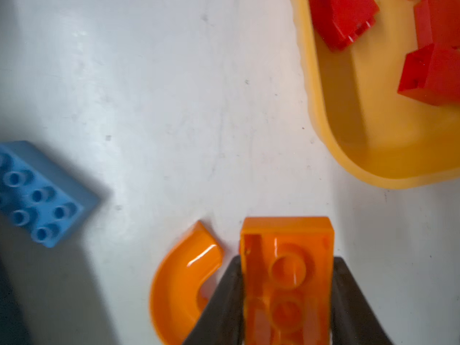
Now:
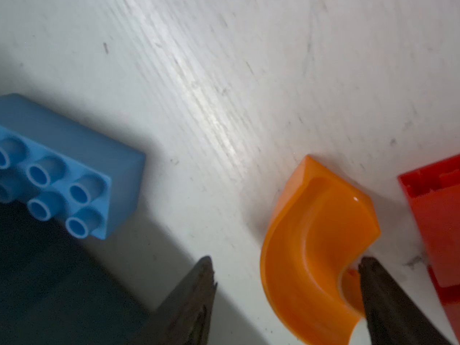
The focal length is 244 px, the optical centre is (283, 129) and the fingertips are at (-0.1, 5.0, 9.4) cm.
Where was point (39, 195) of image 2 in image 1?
[24, 208]
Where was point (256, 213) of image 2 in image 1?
[157, 251]
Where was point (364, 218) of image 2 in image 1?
[216, 256]
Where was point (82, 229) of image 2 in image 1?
[45, 236]
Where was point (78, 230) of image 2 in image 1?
[40, 236]
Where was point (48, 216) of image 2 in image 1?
[23, 223]
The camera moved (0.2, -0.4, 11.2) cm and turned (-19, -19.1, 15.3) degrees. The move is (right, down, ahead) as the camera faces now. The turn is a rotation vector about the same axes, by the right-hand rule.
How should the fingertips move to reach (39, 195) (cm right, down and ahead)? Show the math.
Match in image 1: (24, 208)
Lens distortion: small
Corrected for the turn = (24, 208) rotated by (19, 19.1, -15.3) degrees = (177, 156)
Disparity in x = 177 - 39 = 138 px
Pixels from centre = 177 - 283 = -106 px
Depth = (focal length * move right - pixels from centre * move ahead) / disparity = (244 * 0.2 - (-106) * 11.2) / 138 = (48.8 - (-1187.2)) / 138 = 1236 / 138 = 9.0 cm
Right of the camera = (x - centre x) * depth / focal length = (39 - 283) * 9.0 / 244 = -9.0 cm
Down from the camera = (y - centre y) * depth / focal length = (195 - 129) * 9.0 / 244 = 2.4 cm
Offset = (right, down, depth) - fingertips = (-9.0, 2.4, 9.0) - (-0.1, 5.0, 9.4) = (-8.9, -2.6, -0.4) cm
Would the fingertips close on that exact spot? no
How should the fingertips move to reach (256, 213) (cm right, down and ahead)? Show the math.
Match in image 1: (157, 251)
Lens distortion: small, but non-square pixels can throw off triangulation
Depth by eye ≈ 10.9 cm
Right of the camera ≈ -1.2 cm
Down from the camera ≈ 3.5 cm
Offset = (right, down, depth) - fingertips = (-1.2, 3.5, 10.9) - (-0.1, 5.0, 9.4) = (-1.1, -1.5, 1.5) cm
Would the fingertips close on that exact spot? no
